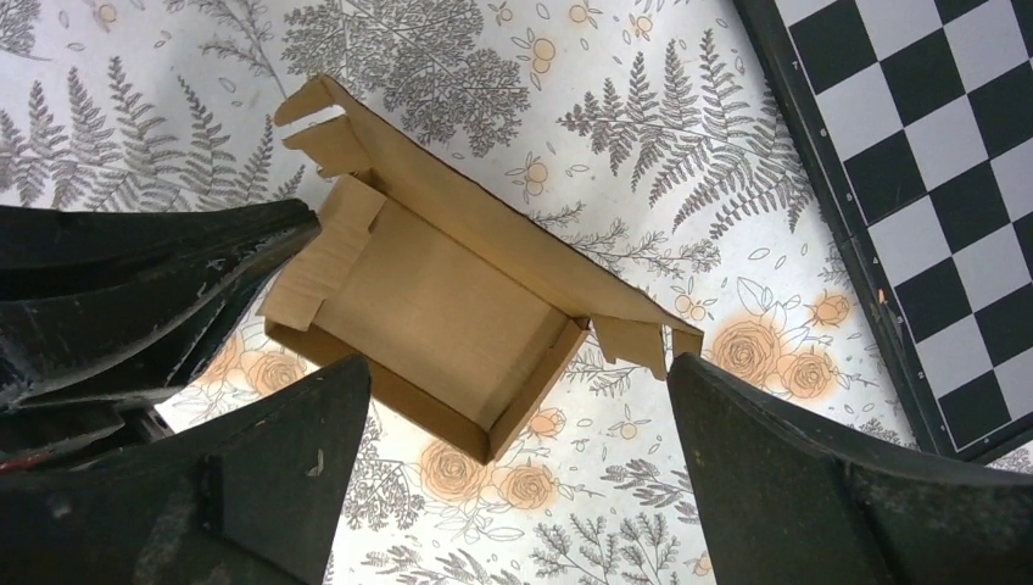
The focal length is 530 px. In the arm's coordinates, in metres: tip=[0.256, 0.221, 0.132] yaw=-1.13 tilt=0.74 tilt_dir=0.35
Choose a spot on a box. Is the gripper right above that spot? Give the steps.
Box: pixel (431, 285)
Going straight down, the gripper lands at: (501, 300)
Gap right in the image ≈ -0.036 m
Gap up in the image ≈ 0.008 m
Image right, in the arm's axes = (cos(yaw), sin(yaw)) = (cos(-1.13), sin(-1.13)) = (0.427, -0.904)
Image up, in the arm's axes = (-sin(yaw), cos(yaw)) = (0.904, 0.427)
Move = gap right × image right + gap up × image up = -0.036 × (0.427, -0.904) + 0.008 × (0.904, 0.427) = (-0.008, 0.036) m
New position = tip + move = (0.256, 0.221) + (-0.008, 0.036) = (0.248, 0.257) m
Distance to move = √((-0.008)² + 0.036²) = 0.037 m
Lined up (within 0.02 m)? 0.037 ≥ 0.02, so no
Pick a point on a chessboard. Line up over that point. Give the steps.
Chessboard: pixel (902, 73)
Going straight down, the gripper lands at: (501, 300)
Gap right in the image ≈ 0.197 m
Gap up in the image ≈ 0.111 m
Image right, in the arm's axes = (cos(yaw), sin(yaw)) = (cos(-1.13), sin(-1.13)) = (0.427, -0.904)
Image up, in the arm's axes = (-sin(yaw), cos(yaw)) = (0.904, 0.427)
Move = gap right × image right + gap up × image up = 0.197 × (0.427, -0.904) + 0.111 × (0.904, 0.427) = (0.184, -0.131) m
New position = tip + move = (0.256, 0.221) + (0.184, -0.131) = (0.440, 0.090) m
Distance to move = √(0.184² + (-0.131)²) = 0.226 m
Lined up before the move (within 0.02 m)? 0.226 ≥ 0.02, so no
